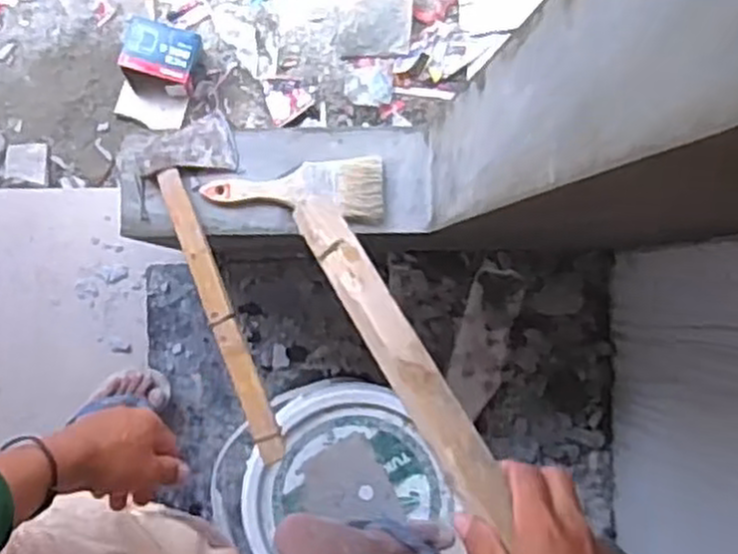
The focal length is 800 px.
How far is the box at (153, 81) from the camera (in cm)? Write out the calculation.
Edges: (156, 20), (156, 132)
True span across the line of sight: about 22.1 cm
Apparent span = 132 - 20 = 112 px
Depth = focal length * true span / apparent span = 800 * 22.1 / 112 = 157.9 cm
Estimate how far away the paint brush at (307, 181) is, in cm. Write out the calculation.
Edges: (198, 191), (384, 191)
True span across the line of sight: about 21.2 cm
Apparent span = 384 - 198 = 186 px
Depth = focal length * true span / apparent span = 800 * 21.2 / 186 = 91.2 cm
